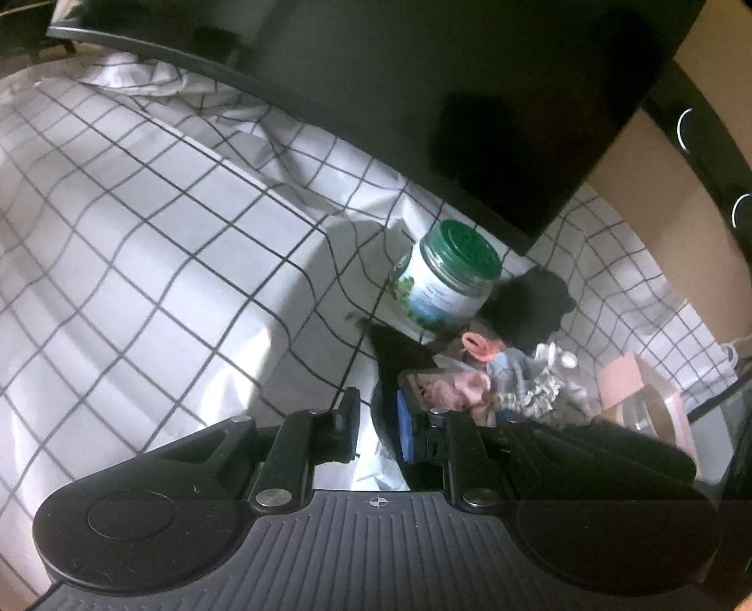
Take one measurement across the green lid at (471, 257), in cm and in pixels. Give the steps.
Real span ≈ 6.0 cm
Opposite edges: (439, 225), (493, 280)
Span in the image = sqrt((493 - 439)^2 + (280 - 225)^2) = 77 px
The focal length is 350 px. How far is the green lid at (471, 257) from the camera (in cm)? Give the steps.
Distance from the camera = focal length * real span / span in the image = 350 * 6.0 / 77 = 27.3 cm
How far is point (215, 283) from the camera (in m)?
0.20
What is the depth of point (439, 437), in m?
0.10
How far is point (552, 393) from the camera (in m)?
0.26
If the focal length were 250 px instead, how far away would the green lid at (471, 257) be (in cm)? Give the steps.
Distance from the camera = focal length * real span / span in the image = 250 * 6.0 / 77 = 19.5 cm
